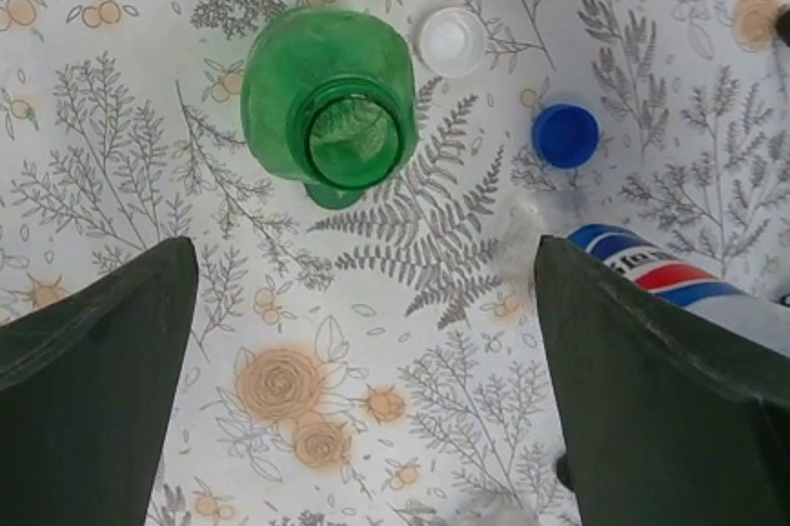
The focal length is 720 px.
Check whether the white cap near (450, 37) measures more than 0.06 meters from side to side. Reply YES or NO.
NO.

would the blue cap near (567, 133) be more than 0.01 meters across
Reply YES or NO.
YES.

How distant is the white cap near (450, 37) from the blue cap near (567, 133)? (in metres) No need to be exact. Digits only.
0.07

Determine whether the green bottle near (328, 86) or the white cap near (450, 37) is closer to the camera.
green bottle

